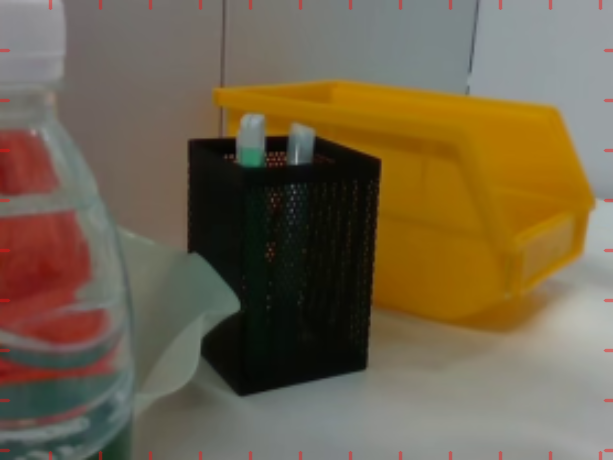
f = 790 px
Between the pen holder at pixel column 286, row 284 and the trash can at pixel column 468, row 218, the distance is 12.2 centimetres.
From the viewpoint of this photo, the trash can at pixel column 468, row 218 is 43.4 centimetres away.
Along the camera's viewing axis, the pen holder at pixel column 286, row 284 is 36.8 centimetres out.
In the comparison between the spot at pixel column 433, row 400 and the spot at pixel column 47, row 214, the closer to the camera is the spot at pixel column 47, row 214.
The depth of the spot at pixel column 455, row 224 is 44.0 centimetres.
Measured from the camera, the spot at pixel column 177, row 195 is 55.2 centimetres away.
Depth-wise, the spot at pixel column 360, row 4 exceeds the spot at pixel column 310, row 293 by 30.6 centimetres.
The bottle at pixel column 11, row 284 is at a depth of 16.3 centimetres.
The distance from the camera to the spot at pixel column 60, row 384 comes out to 16.9 centimetres.
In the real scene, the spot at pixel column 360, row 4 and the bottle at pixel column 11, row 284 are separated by 56.8 centimetres, point to point.
